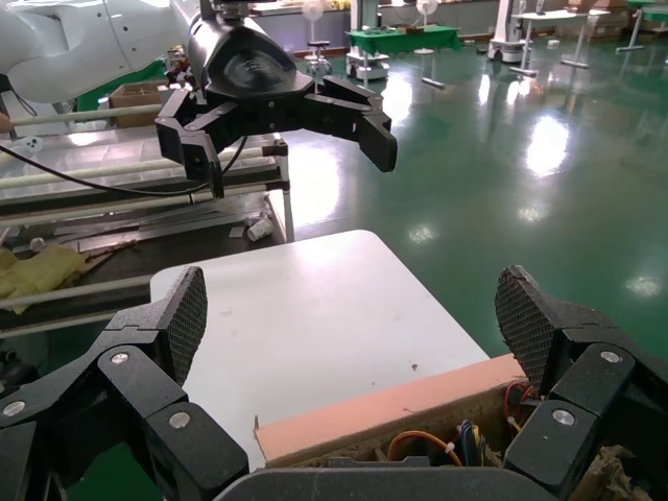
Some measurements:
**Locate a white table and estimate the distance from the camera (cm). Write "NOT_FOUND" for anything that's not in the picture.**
(312, 312), 104.7 centimeters

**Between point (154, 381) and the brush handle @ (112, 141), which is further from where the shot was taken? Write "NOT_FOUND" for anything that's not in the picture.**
NOT_FOUND

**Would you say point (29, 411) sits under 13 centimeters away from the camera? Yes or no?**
Yes.

